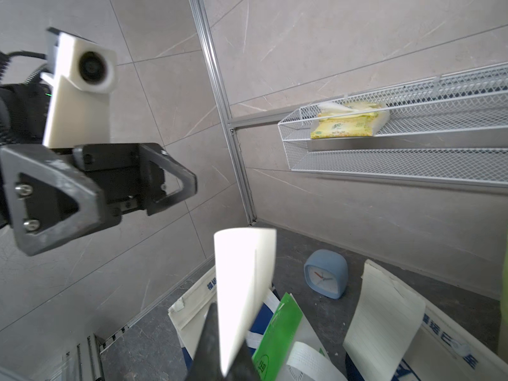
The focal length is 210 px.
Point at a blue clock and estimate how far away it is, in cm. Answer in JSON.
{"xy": [326, 264], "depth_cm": 52.2}
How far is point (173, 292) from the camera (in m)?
0.737
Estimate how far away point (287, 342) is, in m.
0.225
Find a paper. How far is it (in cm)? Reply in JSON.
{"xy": [388, 316], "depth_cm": 25.4}
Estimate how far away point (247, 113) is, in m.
0.791
